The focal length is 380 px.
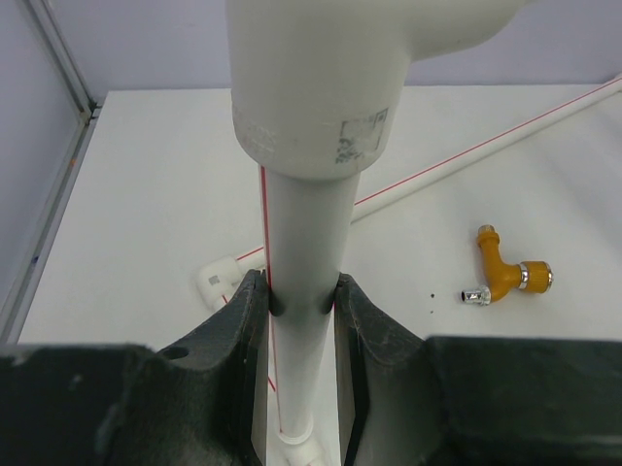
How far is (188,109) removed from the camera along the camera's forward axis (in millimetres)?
641

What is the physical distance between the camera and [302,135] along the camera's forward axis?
0.229 feet

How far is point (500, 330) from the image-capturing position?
16.93 inches

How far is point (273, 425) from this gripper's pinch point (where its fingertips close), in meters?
0.261

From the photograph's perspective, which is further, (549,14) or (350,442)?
(549,14)

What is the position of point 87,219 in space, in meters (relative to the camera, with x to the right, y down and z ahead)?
(-0.295, -0.020, 0.498)

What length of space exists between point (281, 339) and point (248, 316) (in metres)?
0.058

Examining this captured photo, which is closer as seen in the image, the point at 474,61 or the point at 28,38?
the point at 28,38

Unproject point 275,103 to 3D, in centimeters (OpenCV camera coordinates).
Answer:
(-0.6, -2.3, 6.6)

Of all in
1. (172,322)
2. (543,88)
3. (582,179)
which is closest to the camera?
(172,322)

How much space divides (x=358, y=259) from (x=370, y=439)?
0.414 metres

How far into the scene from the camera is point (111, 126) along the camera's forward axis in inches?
23.98

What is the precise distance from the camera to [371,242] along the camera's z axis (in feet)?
1.619

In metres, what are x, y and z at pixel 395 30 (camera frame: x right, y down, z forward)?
(0.013, -0.032, 0.059)

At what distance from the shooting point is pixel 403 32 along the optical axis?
0.060 metres

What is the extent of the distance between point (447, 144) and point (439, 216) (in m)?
0.160

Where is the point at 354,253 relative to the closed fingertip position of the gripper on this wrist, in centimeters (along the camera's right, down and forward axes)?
(5.7, 0.5, 33.3)

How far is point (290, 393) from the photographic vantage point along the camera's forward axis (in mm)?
202

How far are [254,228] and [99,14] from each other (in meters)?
0.413

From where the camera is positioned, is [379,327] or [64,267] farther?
[64,267]

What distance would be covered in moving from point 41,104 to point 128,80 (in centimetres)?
14.6

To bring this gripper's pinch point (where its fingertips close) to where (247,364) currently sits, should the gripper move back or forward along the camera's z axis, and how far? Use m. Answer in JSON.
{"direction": "back", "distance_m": 0.069}

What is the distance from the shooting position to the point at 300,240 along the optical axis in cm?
9.9

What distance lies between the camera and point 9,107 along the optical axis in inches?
19.56

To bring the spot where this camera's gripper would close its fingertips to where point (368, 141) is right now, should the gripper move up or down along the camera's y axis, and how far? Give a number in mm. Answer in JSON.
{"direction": "up", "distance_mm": 36}

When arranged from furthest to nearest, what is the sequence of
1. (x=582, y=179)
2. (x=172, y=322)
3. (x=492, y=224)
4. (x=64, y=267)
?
1. (x=582, y=179)
2. (x=492, y=224)
3. (x=64, y=267)
4. (x=172, y=322)

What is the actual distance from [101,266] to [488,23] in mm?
490
